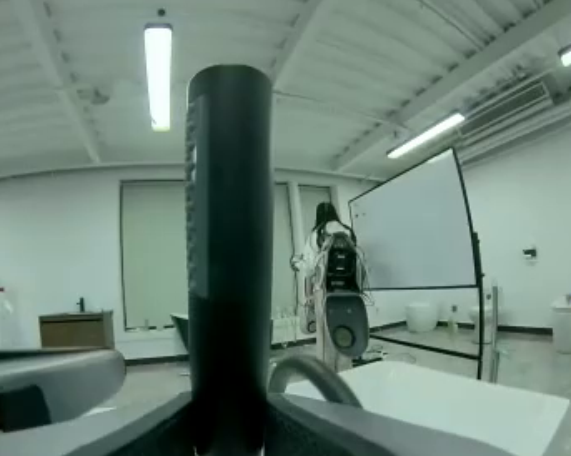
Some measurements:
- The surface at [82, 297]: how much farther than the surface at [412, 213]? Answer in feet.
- 2.0 feet
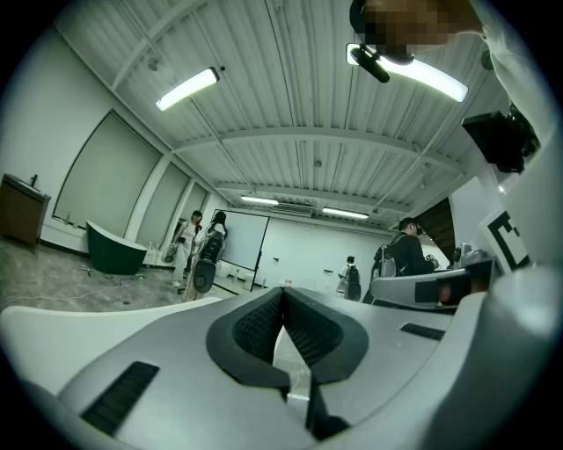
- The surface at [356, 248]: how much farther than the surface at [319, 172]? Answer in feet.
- 5.2 feet
